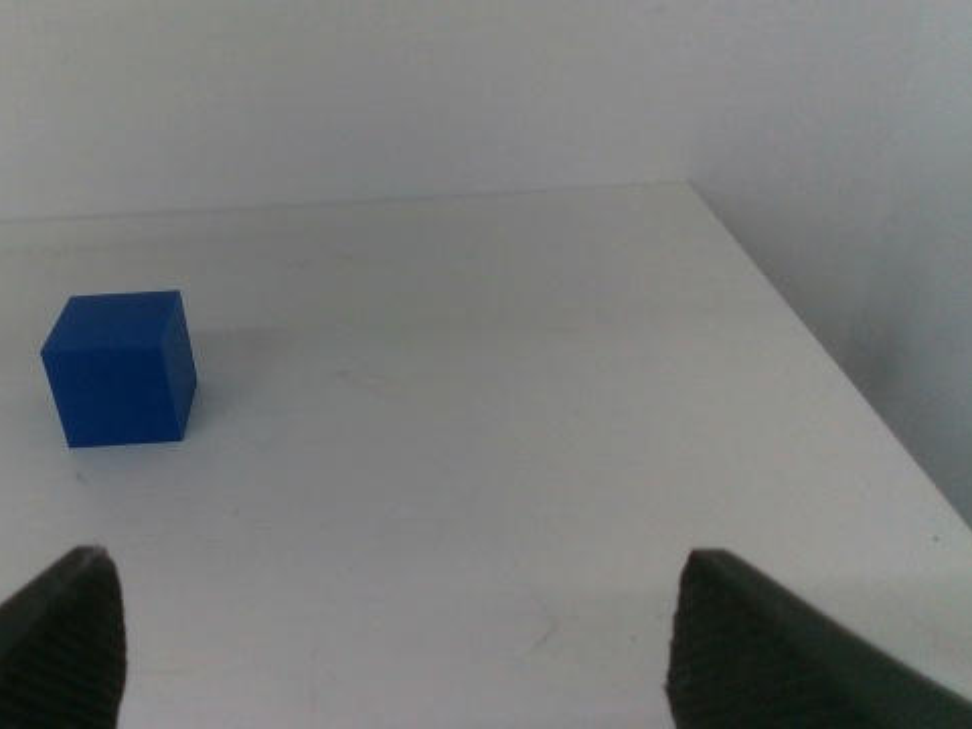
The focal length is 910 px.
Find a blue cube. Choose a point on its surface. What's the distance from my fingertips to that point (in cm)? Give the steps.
Where the fingertips would meet: pixel (403, 606), depth ≈ 11.9 cm
Blue cube: pixel (116, 351), depth ≈ 38.3 cm
Forward = object depth − fingertip depth = 38.3 − 11.9 = 26.4 cm
Right of the fingertips ≈ -10.5 cm
Down from the fingertips ≈ -3.6 cm
Total distance = √(forward² + right² + down²) = √(26.4² + (-10.5)² + (-3.6)²) = 28.6 cm
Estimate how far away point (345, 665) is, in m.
0.300
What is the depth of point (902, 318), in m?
0.620
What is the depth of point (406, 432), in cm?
40.5
